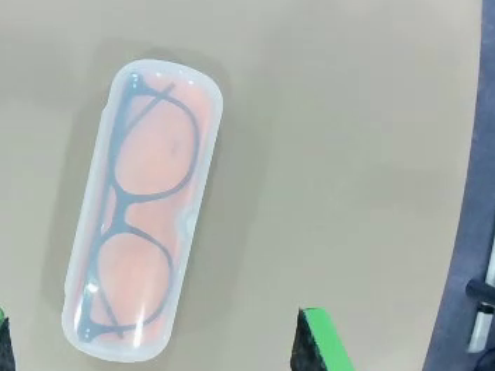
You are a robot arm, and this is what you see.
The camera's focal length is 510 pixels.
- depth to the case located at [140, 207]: 0.28 m
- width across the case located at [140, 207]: 0.06 m
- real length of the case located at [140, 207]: 0.17 m
